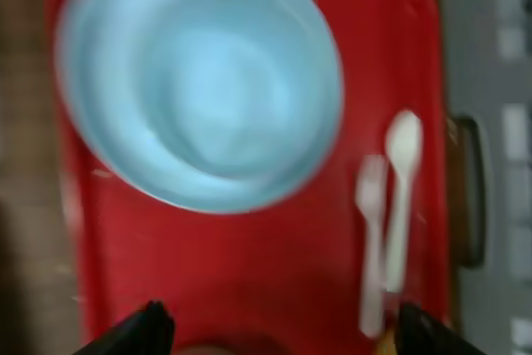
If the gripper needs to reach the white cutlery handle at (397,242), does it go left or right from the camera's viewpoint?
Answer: Right.
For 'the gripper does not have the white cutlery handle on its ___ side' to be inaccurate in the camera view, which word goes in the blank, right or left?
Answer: Right.
